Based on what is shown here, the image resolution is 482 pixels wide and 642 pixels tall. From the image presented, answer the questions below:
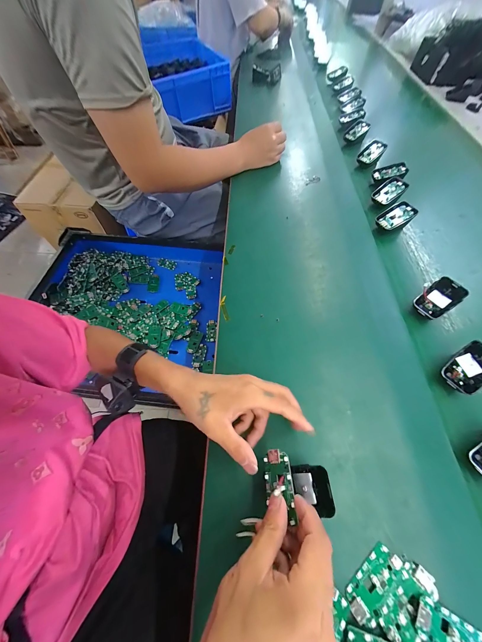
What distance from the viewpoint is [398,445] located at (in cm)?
27.5

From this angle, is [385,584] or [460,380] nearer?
[385,584]

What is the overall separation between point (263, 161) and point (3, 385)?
2.168 feet

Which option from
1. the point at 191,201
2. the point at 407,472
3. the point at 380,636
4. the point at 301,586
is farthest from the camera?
the point at 191,201

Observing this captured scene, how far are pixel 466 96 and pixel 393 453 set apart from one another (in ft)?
4.119

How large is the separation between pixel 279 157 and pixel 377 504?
0.723m

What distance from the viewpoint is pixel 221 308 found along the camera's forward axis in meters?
0.381

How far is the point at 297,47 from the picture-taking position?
1150mm

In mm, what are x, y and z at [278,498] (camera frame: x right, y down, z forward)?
(36, 171, 216)

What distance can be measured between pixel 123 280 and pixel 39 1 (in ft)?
1.668

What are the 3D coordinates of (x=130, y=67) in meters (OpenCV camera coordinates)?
(-0.174, -0.402, 0.356)

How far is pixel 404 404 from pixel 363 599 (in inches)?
7.94

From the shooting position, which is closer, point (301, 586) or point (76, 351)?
point (301, 586)

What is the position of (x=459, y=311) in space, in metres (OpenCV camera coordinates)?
(0.362, -0.015, 0.373)

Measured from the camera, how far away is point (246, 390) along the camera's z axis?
0.804 feet

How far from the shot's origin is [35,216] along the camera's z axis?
43.79 inches

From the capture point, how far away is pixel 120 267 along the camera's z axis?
0.713 metres

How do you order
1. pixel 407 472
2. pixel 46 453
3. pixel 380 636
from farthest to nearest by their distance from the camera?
pixel 46 453 → pixel 407 472 → pixel 380 636

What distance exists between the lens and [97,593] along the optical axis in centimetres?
30.3

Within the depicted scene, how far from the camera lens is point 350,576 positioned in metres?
0.222

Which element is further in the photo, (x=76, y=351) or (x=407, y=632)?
(x=76, y=351)

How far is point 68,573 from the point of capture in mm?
289

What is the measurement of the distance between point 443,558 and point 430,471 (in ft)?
0.244
